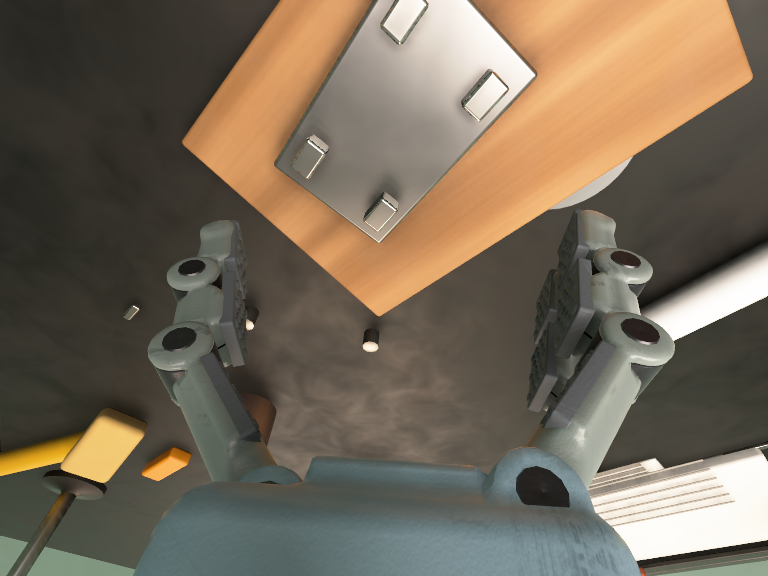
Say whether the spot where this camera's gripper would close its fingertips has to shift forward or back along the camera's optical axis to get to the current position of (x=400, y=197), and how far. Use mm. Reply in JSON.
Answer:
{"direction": "forward", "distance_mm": 102}

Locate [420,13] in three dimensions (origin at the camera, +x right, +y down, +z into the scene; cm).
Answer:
(1.7, -13.0, 17.7)

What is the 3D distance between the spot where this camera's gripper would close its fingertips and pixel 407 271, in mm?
155

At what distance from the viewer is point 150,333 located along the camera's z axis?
40.1cm

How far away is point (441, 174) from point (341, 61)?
0.085 meters

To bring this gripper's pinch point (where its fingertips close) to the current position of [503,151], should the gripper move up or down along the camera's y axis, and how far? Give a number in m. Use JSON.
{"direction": "up", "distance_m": 0.071}

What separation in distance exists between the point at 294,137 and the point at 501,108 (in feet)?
0.403

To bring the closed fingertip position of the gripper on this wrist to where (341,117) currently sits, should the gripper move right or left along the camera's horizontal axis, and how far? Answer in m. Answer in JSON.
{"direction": "left", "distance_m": 0.030}

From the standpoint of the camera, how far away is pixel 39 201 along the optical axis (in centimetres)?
30.3

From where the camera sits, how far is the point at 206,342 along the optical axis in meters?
0.093

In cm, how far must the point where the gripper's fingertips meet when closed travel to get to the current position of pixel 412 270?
15.4

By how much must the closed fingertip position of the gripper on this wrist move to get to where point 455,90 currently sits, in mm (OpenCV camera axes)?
(34, -94, 61)

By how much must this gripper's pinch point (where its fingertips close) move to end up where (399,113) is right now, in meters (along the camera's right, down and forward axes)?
(0.004, -0.086, 0.072)

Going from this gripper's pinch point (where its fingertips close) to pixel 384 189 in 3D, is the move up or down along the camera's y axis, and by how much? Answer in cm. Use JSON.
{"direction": "up", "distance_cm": 5.0}

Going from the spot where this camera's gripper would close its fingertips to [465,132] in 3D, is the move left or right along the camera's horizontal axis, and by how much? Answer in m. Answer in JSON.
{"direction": "right", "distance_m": 0.042}

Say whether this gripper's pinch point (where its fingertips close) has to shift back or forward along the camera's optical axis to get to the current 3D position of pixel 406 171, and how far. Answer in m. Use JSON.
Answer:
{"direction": "forward", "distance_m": 0.091}

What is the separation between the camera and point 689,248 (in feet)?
1.000

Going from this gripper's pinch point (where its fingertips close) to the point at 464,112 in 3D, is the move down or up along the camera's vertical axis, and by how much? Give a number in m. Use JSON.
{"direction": "up", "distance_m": 0.085}

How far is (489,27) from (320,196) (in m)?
0.135

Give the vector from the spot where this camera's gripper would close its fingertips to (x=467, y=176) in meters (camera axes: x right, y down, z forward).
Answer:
(0.050, -0.059, 0.103)
